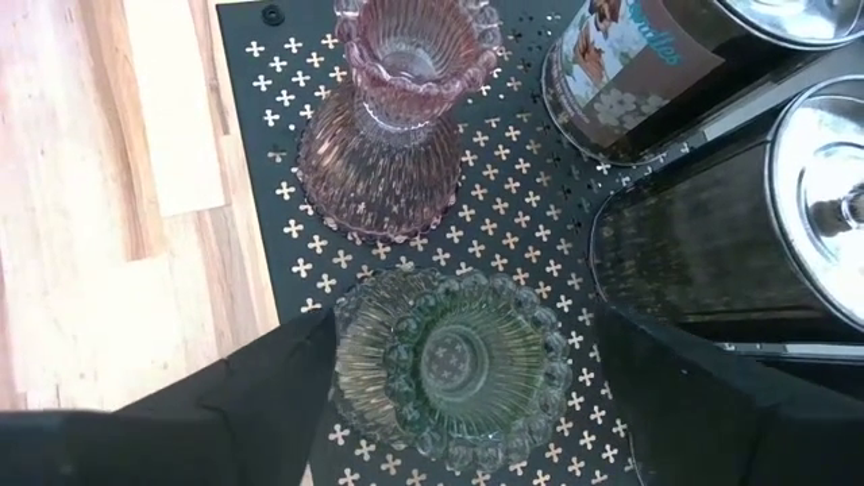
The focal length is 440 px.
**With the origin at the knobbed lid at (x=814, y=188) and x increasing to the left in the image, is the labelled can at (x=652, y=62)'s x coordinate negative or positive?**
positive

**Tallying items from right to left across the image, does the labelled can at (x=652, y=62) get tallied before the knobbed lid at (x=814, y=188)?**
no

